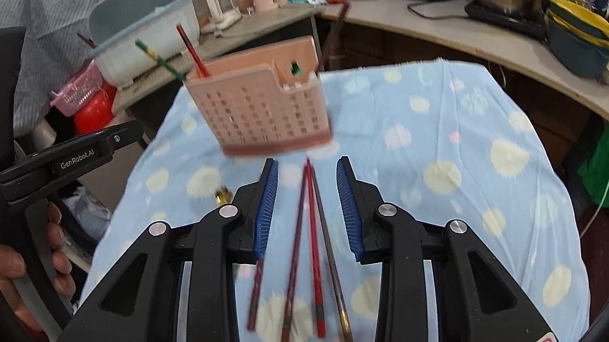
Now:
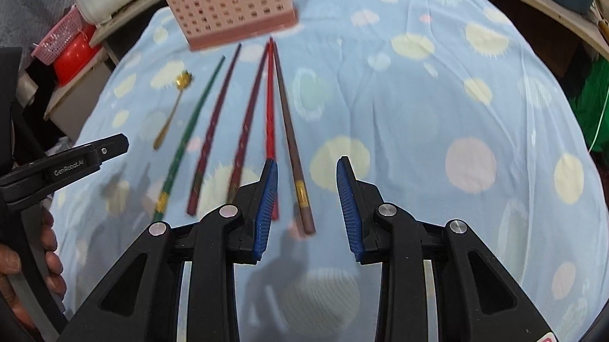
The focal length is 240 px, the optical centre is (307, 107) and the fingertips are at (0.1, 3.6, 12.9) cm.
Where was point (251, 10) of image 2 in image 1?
[287, 130]
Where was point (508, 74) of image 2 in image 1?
[524, 195]
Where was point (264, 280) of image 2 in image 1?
out of view
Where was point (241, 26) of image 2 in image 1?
[277, 142]
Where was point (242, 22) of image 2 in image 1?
[278, 139]
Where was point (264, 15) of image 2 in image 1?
[300, 134]
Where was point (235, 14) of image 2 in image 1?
[272, 131]
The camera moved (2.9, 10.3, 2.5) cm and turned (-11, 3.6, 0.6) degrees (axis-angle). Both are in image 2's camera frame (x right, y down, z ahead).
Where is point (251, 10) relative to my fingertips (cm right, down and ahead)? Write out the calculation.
Same point in image 1: (287, 130)
Lens distortion: too large to triangulate
Estimated depth: about 30.9 cm
Right of the camera: about -7.8 cm
Down from the camera: about -13.4 cm
Offset = (right, down, depth) - fingertips = (-7.8, -13.4, 30.9) - (0.1, 3.6, 12.9) = (-7.9, -17.0, 18.0) cm
Between the fingers? no
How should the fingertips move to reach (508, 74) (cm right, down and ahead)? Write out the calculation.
Same point in image 1: (524, 195)
Lens distortion: too large to triangulate
Estimated depth: about 19.0 cm
Right of the camera: about 21.9 cm
Down from the camera: about -3.5 cm
Offset = (right, down, depth) - fingertips = (21.9, -3.5, 19.0) - (0.1, 3.6, 12.9) = (21.8, -7.1, 6.1) cm
Between the fingers? no
